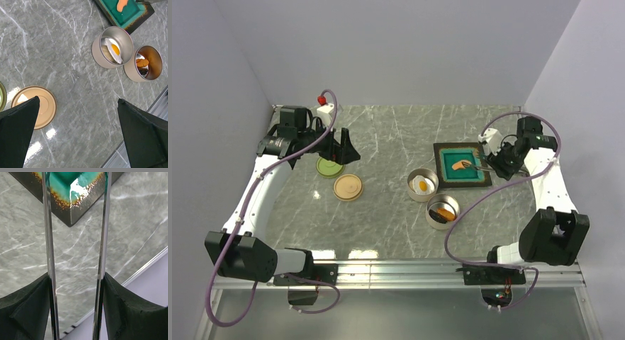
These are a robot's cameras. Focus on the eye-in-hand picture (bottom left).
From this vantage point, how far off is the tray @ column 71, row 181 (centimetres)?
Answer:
23.3 cm
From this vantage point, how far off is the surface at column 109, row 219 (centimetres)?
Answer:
28.6 cm
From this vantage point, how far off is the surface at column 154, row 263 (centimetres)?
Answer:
36.7 cm
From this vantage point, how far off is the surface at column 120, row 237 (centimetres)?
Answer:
30.7 cm
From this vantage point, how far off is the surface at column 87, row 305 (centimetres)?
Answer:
37.4 cm
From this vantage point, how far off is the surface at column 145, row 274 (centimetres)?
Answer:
37.3 cm
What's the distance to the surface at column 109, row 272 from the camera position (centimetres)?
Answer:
34.1 cm
